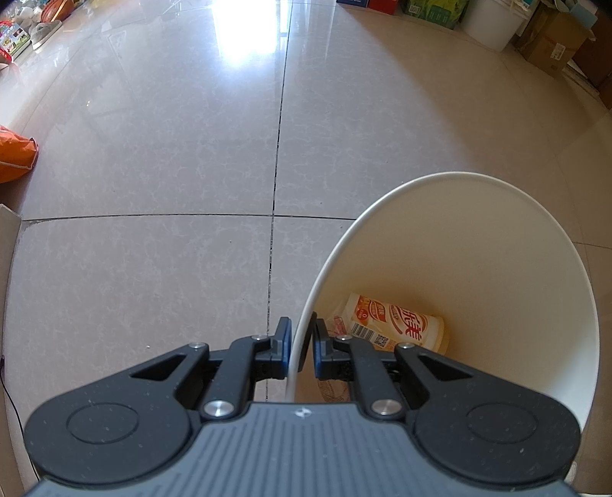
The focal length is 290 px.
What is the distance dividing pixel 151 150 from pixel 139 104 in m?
0.161

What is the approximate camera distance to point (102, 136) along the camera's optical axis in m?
0.450

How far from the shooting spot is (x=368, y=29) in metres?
0.635

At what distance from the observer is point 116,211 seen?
0.404 metres

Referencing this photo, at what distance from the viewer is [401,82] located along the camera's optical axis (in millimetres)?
564

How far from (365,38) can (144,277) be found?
0.801 metres

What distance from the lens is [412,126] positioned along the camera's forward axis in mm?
521

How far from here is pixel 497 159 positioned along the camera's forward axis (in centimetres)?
52.7

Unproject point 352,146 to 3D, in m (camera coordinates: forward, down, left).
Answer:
(0.488, -0.200, -0.085)

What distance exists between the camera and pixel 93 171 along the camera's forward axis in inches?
16.64

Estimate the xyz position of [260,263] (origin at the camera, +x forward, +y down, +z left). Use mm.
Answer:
(406, 12, 65)

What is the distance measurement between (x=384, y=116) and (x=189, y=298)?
1.643ft

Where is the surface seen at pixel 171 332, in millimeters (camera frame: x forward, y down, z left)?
(360, 109, 190)

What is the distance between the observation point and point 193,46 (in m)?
0.555

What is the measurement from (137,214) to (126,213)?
2.4 centimetres

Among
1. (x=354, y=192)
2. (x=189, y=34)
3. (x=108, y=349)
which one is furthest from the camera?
(x=189, y=34)

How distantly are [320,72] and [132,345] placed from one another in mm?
651

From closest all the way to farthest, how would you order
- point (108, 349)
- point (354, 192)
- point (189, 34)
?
point (108, 349) < point (354, 192) < point (189, 34)

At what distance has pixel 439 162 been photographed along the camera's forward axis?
50.1 centimetres

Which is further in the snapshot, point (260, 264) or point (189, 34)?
point (189, 34)

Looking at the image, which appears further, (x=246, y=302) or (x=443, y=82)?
(x=443, y=82)

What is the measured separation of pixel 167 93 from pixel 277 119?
272mm

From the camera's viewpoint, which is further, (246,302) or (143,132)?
(143,132)
